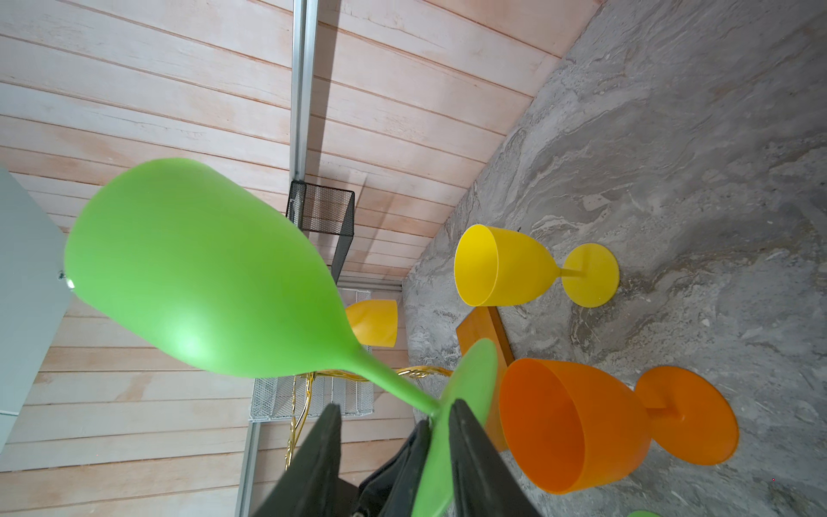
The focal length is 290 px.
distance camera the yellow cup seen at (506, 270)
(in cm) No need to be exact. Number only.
28
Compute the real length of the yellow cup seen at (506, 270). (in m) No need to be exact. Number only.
0.11
